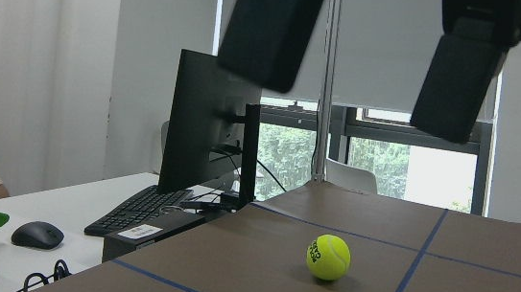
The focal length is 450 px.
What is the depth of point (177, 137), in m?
0.951
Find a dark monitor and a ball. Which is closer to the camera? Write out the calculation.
Dark monitor: at (212, 133), depth ≈ 110.5 cm
Ball: at (327, 252), depth ≈ 67.6 cm
Compare the depths: 67.6 < 110.5
Closer to the camera: ball
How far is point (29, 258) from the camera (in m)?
0.870
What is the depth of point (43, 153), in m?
2.291
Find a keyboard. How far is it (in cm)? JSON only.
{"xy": [139, 209], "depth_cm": 119.3}
